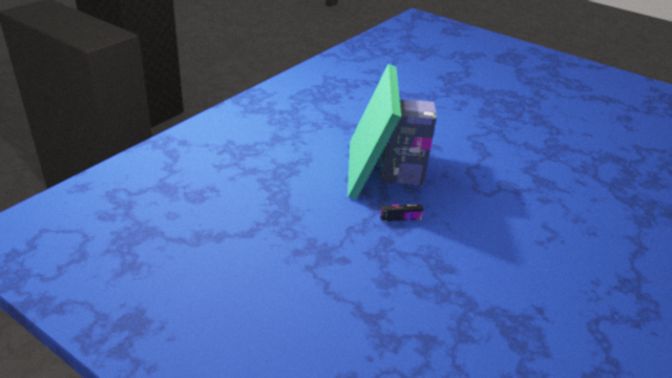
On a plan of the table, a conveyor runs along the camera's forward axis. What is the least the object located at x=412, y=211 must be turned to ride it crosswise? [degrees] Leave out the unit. 9
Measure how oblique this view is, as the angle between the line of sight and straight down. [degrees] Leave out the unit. 53
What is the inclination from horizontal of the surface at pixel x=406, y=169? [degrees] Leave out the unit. 90
